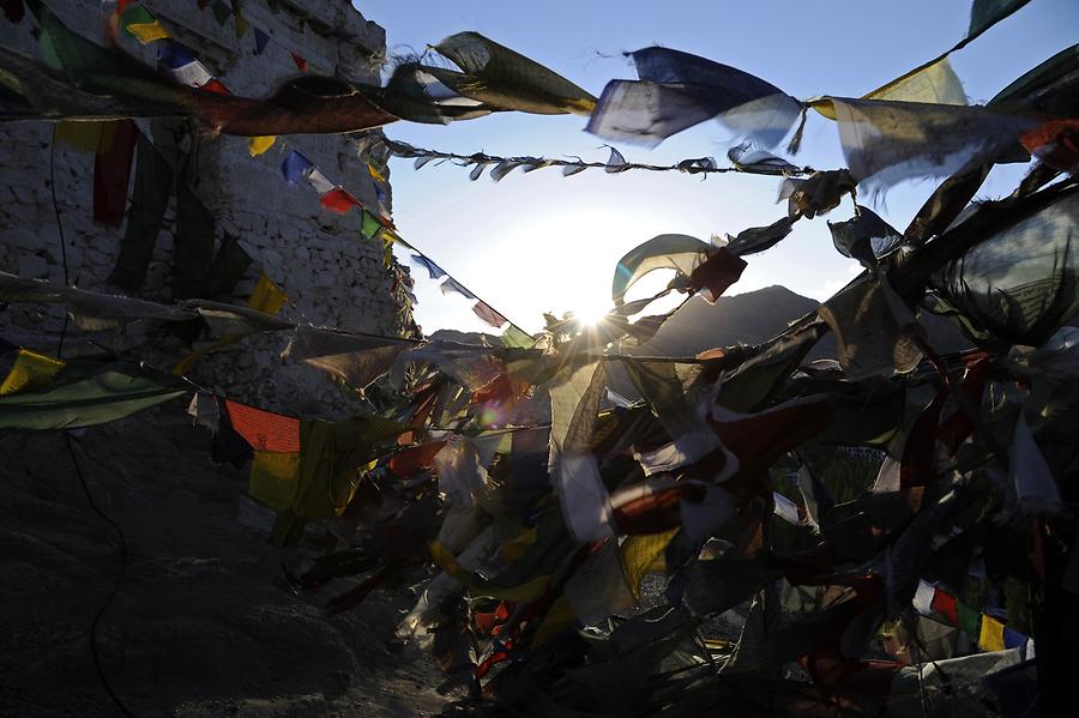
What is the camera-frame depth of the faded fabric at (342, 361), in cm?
208.6
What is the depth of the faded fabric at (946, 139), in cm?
136.5
